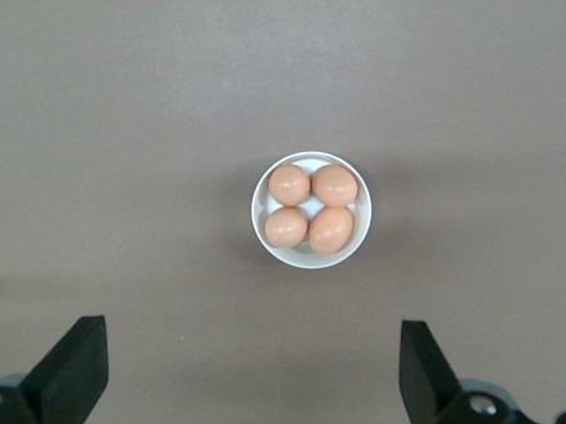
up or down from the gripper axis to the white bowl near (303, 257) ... down
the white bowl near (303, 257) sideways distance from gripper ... right: 0.027 m
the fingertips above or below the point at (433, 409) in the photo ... above
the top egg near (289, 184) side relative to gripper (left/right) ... right
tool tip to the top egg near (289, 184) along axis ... 0.326 m
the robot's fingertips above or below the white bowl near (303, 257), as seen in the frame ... below
